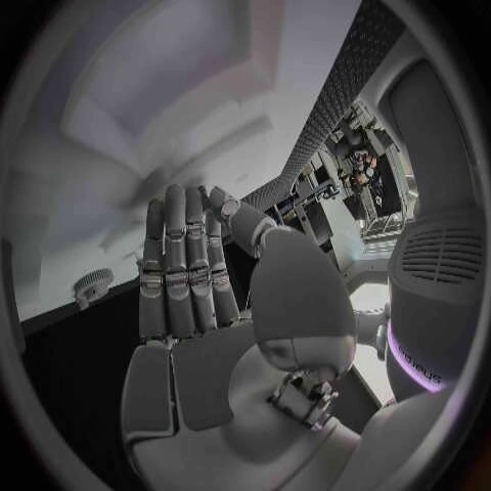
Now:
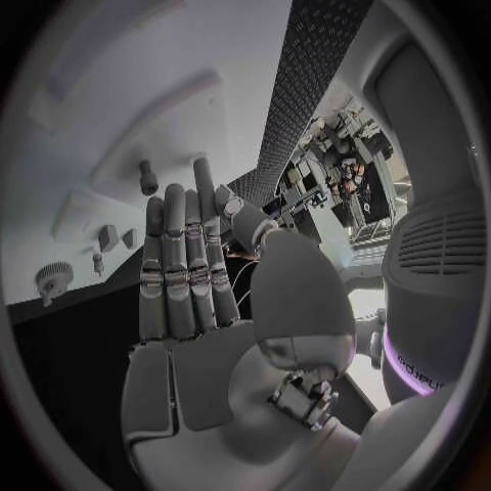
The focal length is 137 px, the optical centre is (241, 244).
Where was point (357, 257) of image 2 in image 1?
[368, 250]
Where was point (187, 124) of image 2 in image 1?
[236, 155]
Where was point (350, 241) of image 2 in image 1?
[361, 235]
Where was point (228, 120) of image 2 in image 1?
[265, 147]
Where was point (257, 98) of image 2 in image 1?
[290, 129]
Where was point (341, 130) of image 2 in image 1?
[352, 121]
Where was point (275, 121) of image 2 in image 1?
[300, 140]
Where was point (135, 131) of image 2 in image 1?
[196, 164]
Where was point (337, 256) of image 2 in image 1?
[347, 249]
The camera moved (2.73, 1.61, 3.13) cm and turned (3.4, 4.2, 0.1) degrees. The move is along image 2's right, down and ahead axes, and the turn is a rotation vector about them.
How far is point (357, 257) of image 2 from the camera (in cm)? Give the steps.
In image 1: (368, 250)
Lens distortion: too large to triangulate
Estimated depth ≈ 277.3 cm
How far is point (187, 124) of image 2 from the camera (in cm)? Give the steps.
In image 1: (236, 155)
Lens distortion: too large to triangulate
Estimated depth ≈ 8.4 cm
